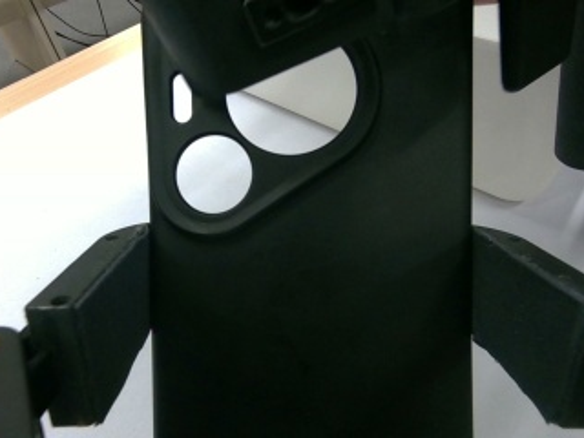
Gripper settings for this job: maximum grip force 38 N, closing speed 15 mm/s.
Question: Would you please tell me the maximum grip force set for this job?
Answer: The maximum grip force is set to 38 N.

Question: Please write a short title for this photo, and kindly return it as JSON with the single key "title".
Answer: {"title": "Black Phone Case Held in a Gripper"}

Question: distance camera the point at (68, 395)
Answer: around 66 millimetres

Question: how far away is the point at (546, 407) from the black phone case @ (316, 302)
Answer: around 42 millimetres

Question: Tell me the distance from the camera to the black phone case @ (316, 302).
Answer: around 81 millimetres

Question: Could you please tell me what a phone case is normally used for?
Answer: It is normally used to protect a phone from knocks and scratches.

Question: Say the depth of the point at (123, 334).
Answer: around 78 millimetres

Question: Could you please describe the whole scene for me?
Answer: A black phone case with camera cutouts is held upright in front of the camera, between the dark jaws of a gripper. Behind it is a white surface with a light wood-coloured edge, and some pale objects sit towards the right. A few thin dark cables can be seen in the upper left corner.

